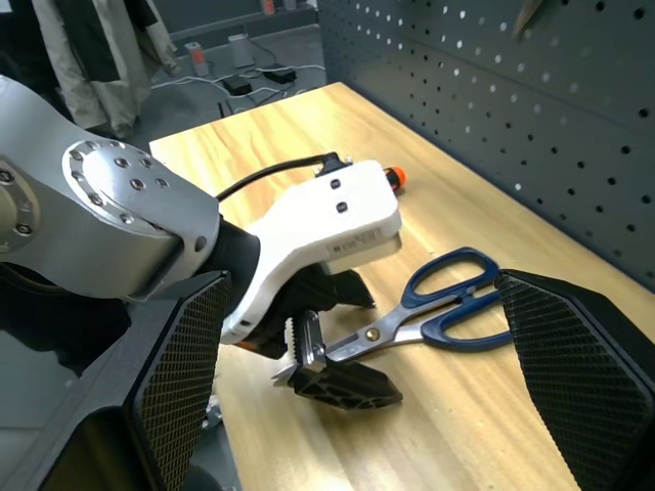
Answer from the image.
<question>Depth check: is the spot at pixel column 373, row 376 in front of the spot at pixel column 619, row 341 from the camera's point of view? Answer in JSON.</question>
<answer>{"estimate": false}</answer>
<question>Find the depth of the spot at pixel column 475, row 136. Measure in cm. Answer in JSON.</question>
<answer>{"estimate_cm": 38.6}</answer>
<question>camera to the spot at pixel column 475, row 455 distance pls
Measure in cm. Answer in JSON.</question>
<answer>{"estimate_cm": 21.6}</answer>
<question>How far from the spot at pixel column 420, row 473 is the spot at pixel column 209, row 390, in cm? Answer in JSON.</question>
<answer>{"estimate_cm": 17.3}</answer>
